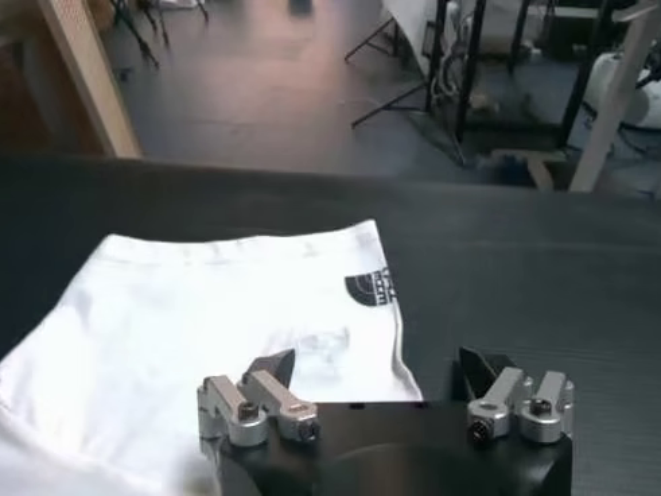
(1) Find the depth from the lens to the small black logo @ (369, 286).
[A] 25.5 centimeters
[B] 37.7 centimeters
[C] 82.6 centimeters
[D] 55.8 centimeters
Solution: [A] 25.5 centimeters
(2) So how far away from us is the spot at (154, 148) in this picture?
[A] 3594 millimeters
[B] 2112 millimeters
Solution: [B] 2112 millimeters
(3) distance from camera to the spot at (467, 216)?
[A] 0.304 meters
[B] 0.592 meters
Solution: [A] 0.304 meters
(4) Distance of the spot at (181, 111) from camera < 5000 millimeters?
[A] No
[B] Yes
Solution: [B] Yes
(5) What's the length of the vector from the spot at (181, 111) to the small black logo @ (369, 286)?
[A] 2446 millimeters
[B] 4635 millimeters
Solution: [A] 2446 millimeters
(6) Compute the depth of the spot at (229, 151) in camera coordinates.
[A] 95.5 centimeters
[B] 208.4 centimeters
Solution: [B] 208.4 centimeters
